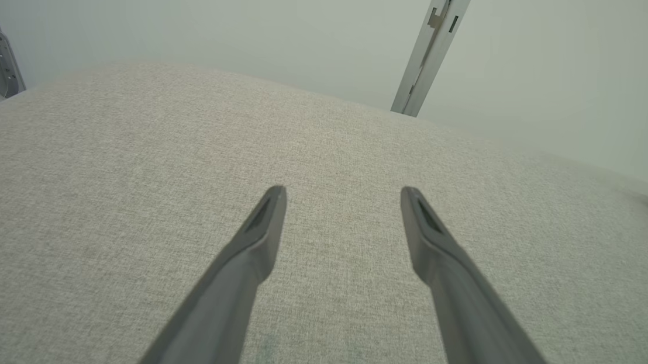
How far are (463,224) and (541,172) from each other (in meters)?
0.216

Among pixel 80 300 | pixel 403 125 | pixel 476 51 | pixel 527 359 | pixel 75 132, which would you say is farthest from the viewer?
pixel 476 51

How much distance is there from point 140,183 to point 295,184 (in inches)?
4.65

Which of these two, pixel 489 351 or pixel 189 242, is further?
pixel 189 242

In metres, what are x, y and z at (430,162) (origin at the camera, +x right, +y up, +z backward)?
(0.122, 0.022, -0.324)

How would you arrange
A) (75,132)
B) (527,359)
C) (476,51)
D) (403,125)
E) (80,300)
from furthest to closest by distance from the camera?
1. (476,51)
2. (403,125)
3. (75,132)
4. (80,300)
5. (527,359)

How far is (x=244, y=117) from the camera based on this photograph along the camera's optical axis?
1.042ft

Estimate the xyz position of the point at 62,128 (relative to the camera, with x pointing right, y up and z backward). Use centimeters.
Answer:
(-23.1, 4.8, -25.1)

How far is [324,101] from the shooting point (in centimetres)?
40.3

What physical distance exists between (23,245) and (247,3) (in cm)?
54.1

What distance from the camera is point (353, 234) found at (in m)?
0.223

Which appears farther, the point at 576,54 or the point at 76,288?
the point at 576,54

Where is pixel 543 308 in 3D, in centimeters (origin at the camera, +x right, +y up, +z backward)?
(16.6, -9.6, -20.5)

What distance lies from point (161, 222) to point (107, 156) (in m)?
0.088

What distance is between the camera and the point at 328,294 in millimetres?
184

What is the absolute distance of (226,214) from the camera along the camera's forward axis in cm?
21.3

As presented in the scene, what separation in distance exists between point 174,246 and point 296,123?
19.3 cm

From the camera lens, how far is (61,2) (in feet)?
1.854

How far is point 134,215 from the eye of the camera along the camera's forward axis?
19.6 cm

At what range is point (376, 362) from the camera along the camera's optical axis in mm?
161

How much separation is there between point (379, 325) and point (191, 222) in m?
0.143

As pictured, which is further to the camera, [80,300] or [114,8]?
[114,8]

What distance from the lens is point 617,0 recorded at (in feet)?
1.561
